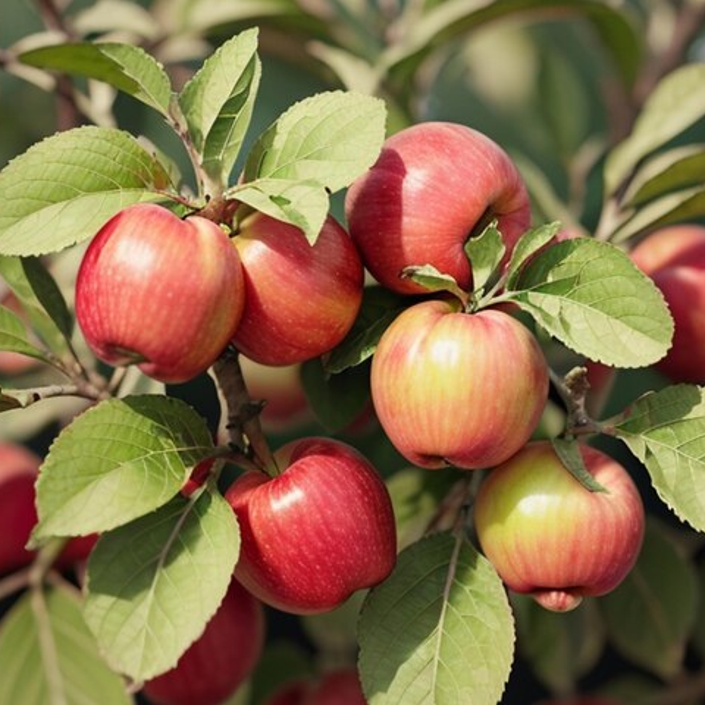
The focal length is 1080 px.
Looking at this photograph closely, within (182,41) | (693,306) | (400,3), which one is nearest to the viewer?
(693,306)

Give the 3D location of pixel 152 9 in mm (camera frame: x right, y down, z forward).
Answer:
(-230, -394, 1249)

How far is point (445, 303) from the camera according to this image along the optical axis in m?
0.59

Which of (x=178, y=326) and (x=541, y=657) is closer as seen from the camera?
(x=178, y=326)

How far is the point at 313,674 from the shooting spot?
0.91 metres

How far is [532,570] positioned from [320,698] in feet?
1.12

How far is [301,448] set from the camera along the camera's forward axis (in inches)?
23.9

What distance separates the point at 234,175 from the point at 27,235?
35cm

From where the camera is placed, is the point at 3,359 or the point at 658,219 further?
the point at 3,359

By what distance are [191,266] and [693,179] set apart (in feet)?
1.39

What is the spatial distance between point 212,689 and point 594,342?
35 centimetres

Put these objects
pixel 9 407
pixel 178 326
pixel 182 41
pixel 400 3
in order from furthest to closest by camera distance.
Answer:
pixel 400 3
pixel 182 41
pixel 9 407
pixel 178 326

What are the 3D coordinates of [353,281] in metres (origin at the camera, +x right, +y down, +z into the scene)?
(0.00, -0.04, 0.58)

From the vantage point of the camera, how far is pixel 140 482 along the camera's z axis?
0.54 meters

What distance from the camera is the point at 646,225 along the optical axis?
724 mm

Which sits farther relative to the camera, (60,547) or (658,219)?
(60,547)

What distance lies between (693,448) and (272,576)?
24 centimetres

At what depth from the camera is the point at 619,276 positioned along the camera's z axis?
558mm

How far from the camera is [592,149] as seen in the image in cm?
108

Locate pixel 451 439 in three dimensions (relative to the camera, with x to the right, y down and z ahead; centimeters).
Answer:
(5, 4, 54)

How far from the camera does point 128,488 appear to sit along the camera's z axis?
533 millimetres

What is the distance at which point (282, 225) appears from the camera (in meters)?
0.56

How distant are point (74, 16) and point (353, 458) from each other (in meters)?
0.66
